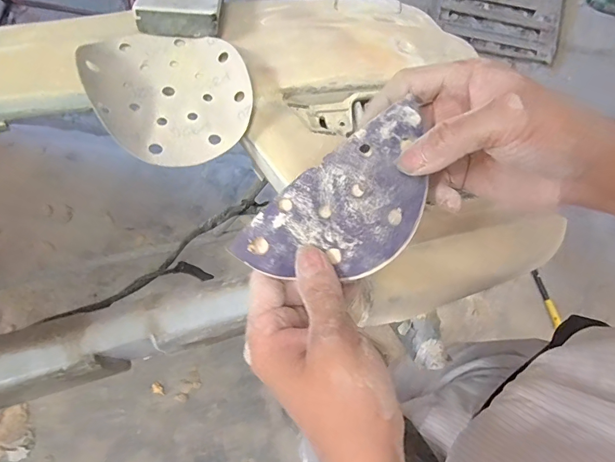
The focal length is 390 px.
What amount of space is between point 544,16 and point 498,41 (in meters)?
0.21

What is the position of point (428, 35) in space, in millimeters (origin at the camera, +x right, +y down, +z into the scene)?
(147, -237, 477)

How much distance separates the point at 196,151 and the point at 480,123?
0.21 m

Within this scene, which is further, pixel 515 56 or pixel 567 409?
pixel 515 56

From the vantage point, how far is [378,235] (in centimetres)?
23.6

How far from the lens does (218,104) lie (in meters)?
0.33

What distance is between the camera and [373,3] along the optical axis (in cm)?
48.3

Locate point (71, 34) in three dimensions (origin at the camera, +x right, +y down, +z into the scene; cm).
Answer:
(-20.8, -17.3, 34.9)

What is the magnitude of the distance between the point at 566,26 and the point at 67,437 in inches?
94.37

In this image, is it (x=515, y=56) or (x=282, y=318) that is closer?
(x=282, y=318)

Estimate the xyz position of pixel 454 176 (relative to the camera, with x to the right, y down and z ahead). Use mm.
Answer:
(105, -39, 281)

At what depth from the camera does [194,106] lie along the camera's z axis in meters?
0.33

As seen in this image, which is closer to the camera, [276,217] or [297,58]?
[276,217]

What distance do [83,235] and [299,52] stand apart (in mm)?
1275

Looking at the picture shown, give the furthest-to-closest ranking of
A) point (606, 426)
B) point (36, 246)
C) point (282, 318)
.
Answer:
point (36, 246), point (606, 426), point (282, 318)

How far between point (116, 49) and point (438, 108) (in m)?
0.27

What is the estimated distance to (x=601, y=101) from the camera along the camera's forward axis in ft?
5.39

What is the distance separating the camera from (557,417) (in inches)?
11.50

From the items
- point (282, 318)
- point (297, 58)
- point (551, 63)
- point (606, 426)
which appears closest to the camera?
point (282, 318)

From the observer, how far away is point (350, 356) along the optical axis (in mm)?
197

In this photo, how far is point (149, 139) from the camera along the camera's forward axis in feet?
1.00

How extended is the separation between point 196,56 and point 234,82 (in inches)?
2.07

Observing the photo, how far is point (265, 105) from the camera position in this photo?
0.35 m
